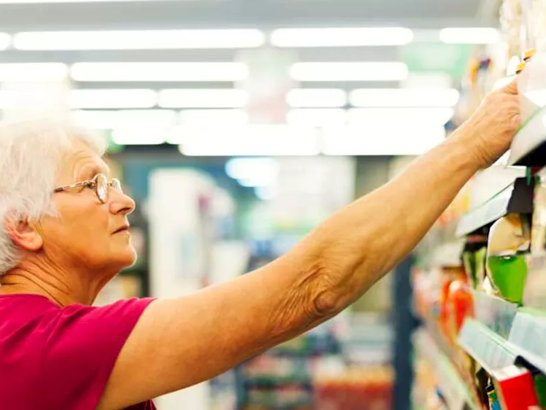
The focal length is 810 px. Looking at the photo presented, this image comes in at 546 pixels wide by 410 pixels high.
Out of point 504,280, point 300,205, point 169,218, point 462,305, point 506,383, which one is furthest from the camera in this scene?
point 300,205

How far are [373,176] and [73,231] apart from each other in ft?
20.7

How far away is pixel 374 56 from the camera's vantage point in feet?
34.9

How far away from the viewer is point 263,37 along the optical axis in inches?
365

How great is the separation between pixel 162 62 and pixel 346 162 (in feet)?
13.5

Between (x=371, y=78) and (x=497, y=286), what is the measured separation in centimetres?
998

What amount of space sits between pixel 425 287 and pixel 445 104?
8.45 m

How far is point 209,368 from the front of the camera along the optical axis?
1.39 m

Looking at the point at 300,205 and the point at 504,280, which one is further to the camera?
the point at 300,205

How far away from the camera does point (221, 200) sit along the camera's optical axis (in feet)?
25.2

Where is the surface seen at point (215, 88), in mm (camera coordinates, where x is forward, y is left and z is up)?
(12176, 865, 1760)

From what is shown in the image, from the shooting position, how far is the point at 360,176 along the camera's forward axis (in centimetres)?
798

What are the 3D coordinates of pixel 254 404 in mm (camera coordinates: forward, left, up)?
(7233, 166, -1796)

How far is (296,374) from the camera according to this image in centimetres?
721

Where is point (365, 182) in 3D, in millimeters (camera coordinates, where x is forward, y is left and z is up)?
(7933, -913, 221)

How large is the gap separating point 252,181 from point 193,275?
245 inches

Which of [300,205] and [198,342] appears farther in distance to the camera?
[300,205]

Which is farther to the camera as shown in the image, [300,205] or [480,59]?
[300,205]

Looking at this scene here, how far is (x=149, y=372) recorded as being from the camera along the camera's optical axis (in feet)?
4.54

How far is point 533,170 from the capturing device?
153 centimetres

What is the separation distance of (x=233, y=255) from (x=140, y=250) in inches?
49.4

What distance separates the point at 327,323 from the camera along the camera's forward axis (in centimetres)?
741

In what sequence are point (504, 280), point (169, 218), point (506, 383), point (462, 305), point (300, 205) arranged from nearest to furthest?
point (506, 383) < point (504, 280) < point (462, 305) < point (169, 218) < point (300, 205)
